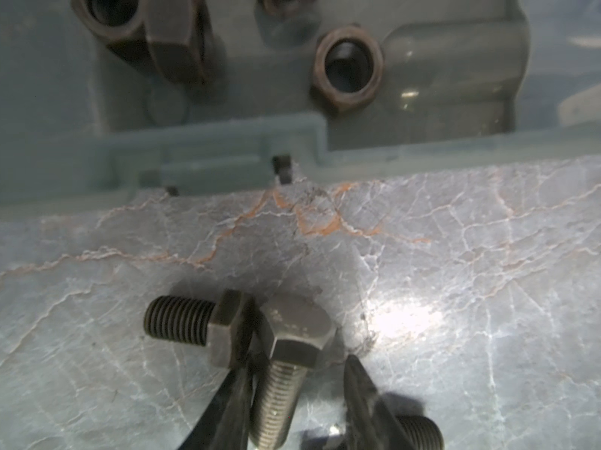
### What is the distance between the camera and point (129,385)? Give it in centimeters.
I'd say 9.4 cm.

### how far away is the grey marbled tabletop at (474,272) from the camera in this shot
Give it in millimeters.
It's 95 mm away.

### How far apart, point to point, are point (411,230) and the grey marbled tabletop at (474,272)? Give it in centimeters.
Best guess: 2.9 cm.

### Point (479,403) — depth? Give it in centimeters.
10.4 cm, roughly.

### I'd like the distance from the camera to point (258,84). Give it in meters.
Roughly 0.078 m.

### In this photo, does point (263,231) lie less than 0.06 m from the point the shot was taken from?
no

